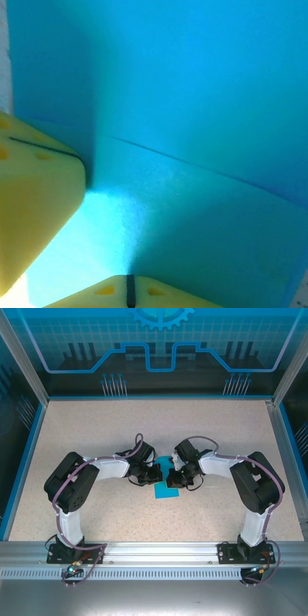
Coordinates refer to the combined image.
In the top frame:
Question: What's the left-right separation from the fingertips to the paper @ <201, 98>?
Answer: right by 1.5 cm

